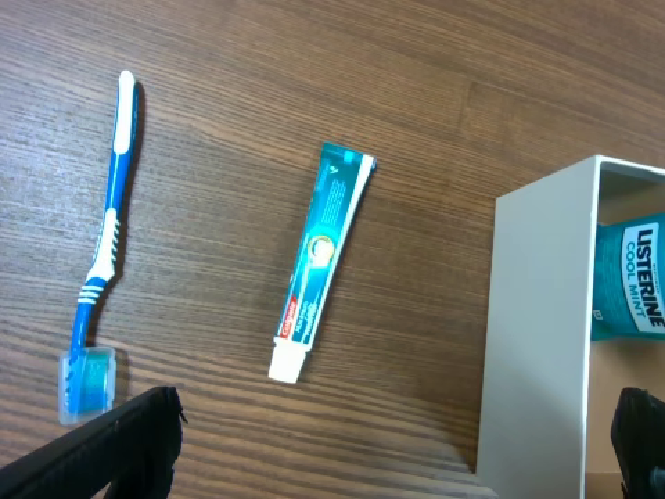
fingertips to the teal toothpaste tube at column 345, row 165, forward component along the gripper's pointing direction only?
Estimated 201 mm.
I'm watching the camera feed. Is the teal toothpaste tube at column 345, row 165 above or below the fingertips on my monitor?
The teal toothpaste tube at column 345, row 165 appears above the fingertips in the picture.
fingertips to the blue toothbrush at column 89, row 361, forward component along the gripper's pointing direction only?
Estimated 105 mm.
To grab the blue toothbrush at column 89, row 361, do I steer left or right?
Left.
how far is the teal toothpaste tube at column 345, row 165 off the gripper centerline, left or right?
From here, 33 mm left.
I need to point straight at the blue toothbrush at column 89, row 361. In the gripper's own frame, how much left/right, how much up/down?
You'd move 155 mm left and 76 mm down.
